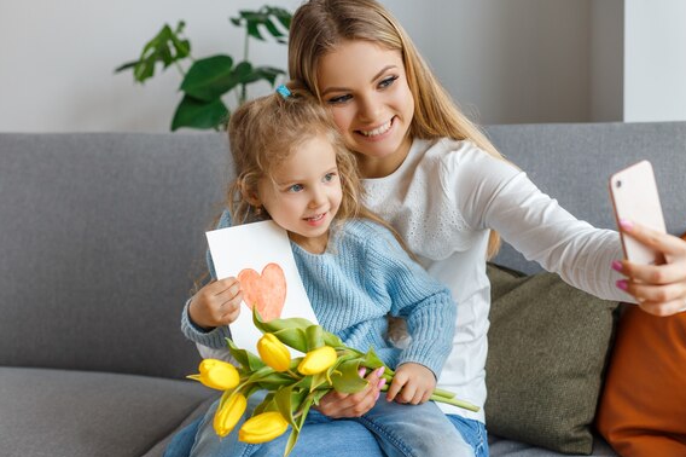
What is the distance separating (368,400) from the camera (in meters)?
1.17

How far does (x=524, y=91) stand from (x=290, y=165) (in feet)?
5.71

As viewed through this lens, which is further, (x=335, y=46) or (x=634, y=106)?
(x=634, y=106)

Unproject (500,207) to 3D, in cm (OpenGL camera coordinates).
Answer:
(24, 3, -131)

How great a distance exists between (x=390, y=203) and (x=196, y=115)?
133 centimetres

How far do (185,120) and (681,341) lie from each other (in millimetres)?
1674

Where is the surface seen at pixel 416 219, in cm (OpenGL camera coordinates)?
(12, 2, -142)

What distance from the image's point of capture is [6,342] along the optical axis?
215 centimetres

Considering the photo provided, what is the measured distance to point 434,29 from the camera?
2824 millimetres

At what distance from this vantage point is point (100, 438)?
67.2 inches

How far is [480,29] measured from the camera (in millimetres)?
2802

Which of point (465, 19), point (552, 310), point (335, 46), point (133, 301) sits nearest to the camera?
point (335, 46)

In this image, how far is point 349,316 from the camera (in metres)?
1.32

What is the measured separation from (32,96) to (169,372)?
168cm

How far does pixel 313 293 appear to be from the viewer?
135 cm

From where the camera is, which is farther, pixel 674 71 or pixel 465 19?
pixel 465 19

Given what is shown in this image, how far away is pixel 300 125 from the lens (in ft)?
4.17

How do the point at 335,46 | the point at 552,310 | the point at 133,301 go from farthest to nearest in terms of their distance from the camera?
the point at 133,301
the point at 552,310
the point at 335,46

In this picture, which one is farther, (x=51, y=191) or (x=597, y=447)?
(x=51, y=191)

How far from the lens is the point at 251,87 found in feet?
9.99

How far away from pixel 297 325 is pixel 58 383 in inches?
42.6

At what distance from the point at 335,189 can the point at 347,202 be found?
11 cm

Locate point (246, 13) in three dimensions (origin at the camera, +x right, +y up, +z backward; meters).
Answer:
(-0.29, 0.65, -2.59)
